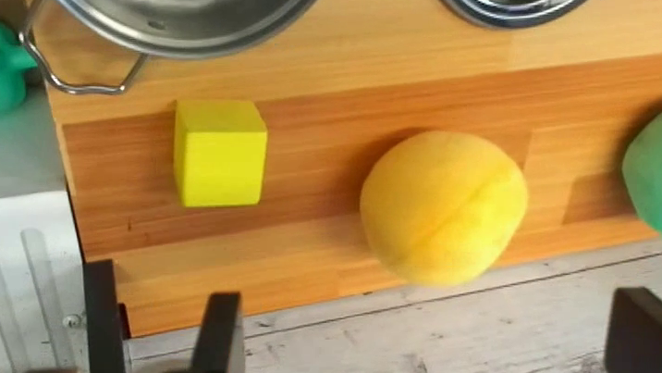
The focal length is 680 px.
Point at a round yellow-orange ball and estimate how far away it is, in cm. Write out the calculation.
Location: (443, 206)
Opposite edges: (395, 274), (485, 139)
Size in pixels = sqrt((485 - 395)^2 + (274 - 139)^2) = 162 px
Physical size ≈ 6.1 cm
Depth = focal length * physical size / size in pixels = 680 * 6.1 / 162 = 25.6 cm
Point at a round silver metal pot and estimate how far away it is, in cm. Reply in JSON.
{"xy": [227, 13], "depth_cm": 21.9}
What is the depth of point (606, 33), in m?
0.281
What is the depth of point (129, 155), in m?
0.253
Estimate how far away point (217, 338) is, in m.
0.129
